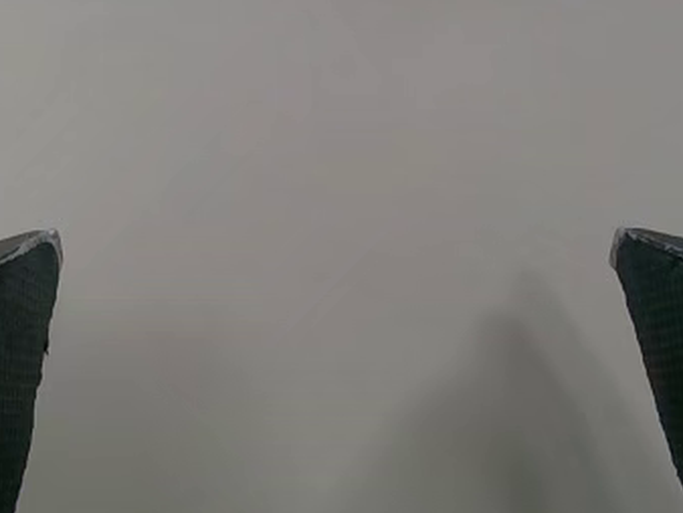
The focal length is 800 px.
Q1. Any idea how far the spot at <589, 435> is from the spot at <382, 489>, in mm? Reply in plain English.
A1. Roughly 28 millimetres in a straight line.

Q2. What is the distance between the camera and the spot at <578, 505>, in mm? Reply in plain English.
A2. Depth: 104 millimetres.

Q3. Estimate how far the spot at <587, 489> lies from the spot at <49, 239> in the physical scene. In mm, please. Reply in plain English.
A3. 74 millimetres

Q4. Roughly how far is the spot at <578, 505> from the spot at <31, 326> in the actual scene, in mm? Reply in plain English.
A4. Just about 70 millimetres.

